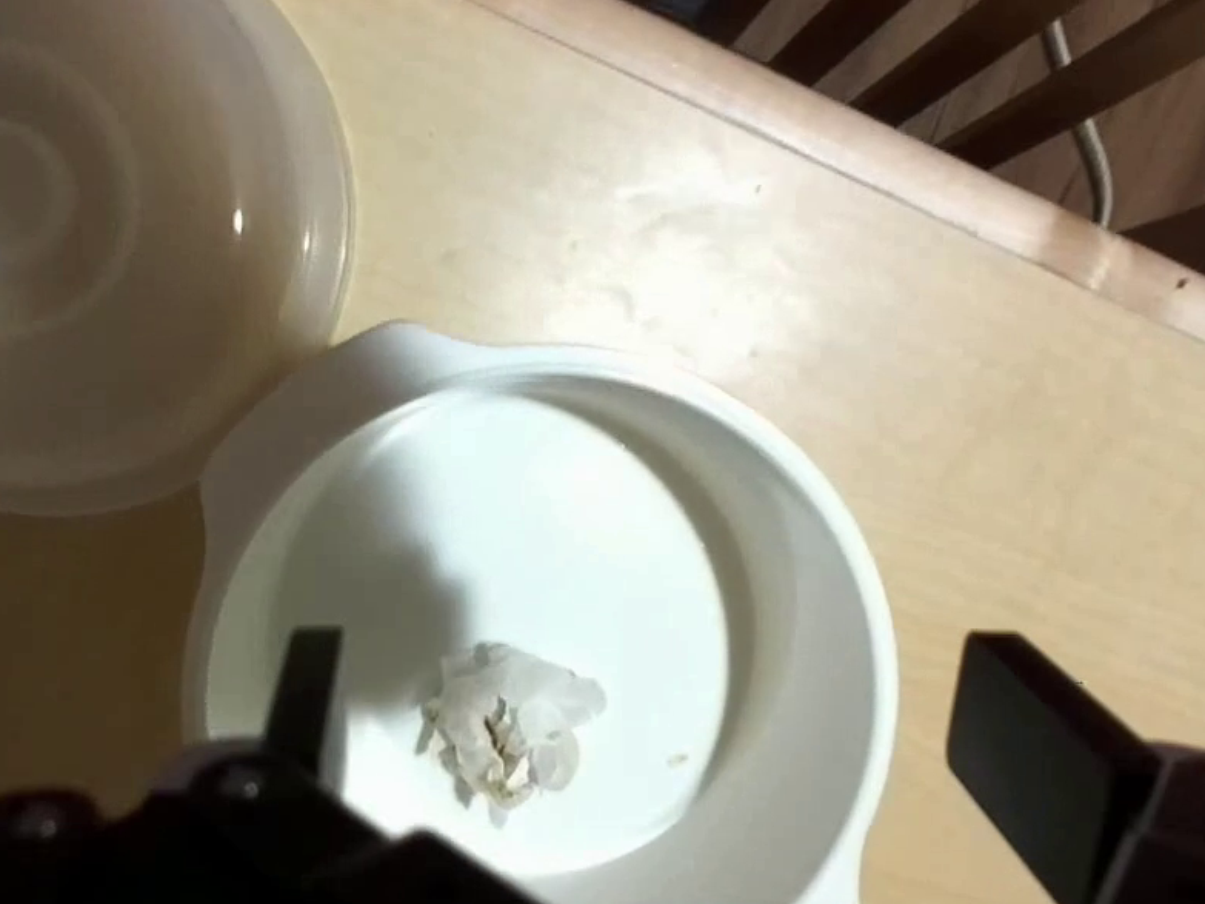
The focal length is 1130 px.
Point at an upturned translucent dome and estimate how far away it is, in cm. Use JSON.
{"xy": [26, 248], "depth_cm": 33.6}
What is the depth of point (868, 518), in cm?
41.4
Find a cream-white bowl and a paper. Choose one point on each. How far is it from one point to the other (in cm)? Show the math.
Cream-white bowl: pixel (796, 820), depth ≈ 36.9 cm
Paper: pixel (511, 721), depth ≈ 40.8 cm
Offset across the image ≈ 9.4 cm
Depth offset = 40.8 - 36.9 = 3.9 cm
Total distance = √(offset across the image² + depth offset²) = √(9.4² + 3.9²) = 10.2 cm
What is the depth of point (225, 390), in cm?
35.5
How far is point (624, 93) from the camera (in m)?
0.386
